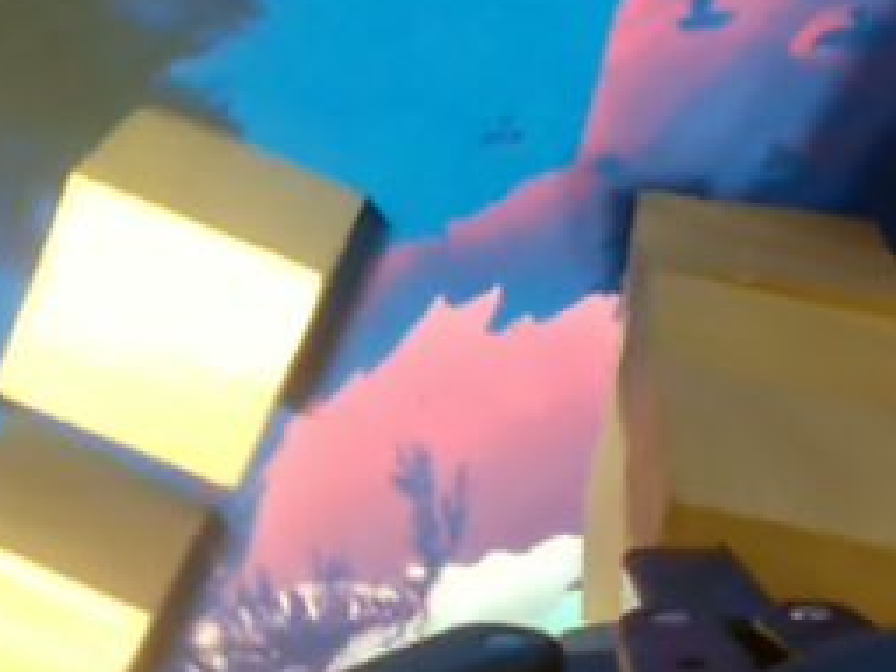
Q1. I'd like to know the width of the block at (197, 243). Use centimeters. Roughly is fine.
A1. Roughly 6 cm

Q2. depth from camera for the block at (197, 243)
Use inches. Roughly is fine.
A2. Roughly 14 in

